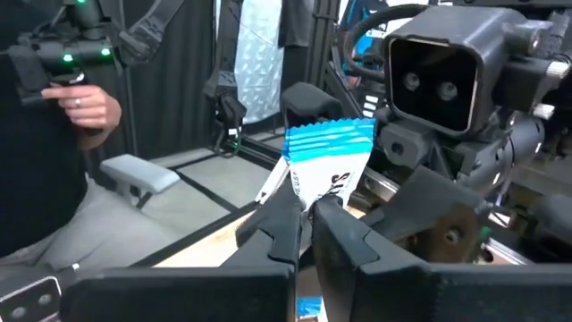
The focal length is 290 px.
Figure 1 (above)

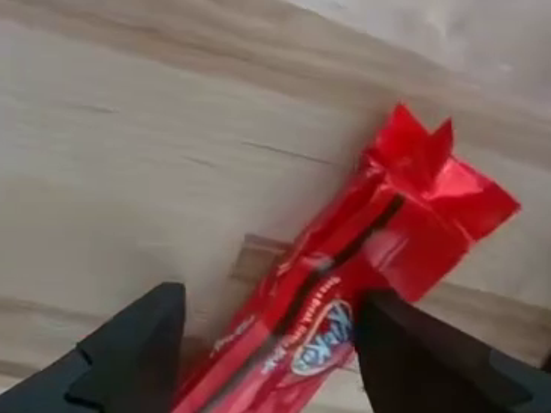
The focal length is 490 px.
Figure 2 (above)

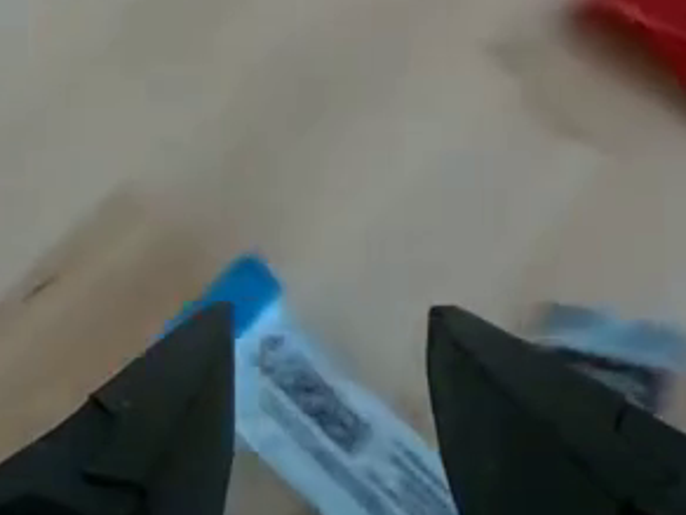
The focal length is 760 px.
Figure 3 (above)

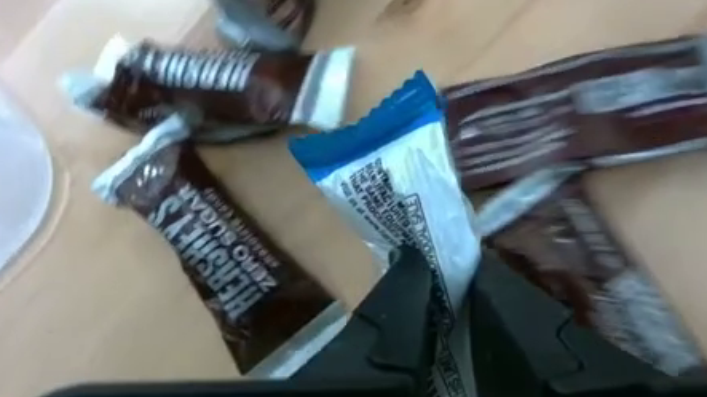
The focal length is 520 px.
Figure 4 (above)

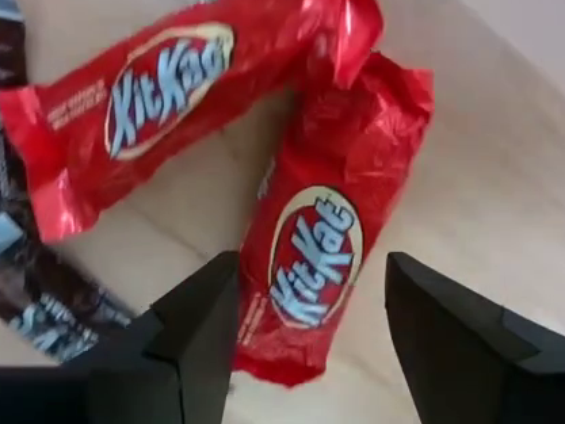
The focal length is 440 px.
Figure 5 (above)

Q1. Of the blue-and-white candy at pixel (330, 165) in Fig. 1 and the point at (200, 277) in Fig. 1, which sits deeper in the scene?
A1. It's the blue-and-white candy at pixel (330, 165) in Fig. 1.

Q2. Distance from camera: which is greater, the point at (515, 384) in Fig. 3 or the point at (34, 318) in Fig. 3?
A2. Looks like the point at (34, 318) in Fig. 3.

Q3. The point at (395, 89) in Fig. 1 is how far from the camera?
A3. I'd estimate 14.5 centimetres.

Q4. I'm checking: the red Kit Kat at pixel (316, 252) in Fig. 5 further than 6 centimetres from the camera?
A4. yes

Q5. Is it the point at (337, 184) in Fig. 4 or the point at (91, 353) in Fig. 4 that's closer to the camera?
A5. That's the point at (337, 184) in Fig. 4.

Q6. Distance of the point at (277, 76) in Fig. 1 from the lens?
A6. It's 338.3 centimetres away.

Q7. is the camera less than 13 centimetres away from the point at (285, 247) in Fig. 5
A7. yes

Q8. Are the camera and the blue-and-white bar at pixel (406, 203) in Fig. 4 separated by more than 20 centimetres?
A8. no

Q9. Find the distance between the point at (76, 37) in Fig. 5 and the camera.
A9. The point at (76, 37) in Fig. 5 sits about 10.1 centimetres away.

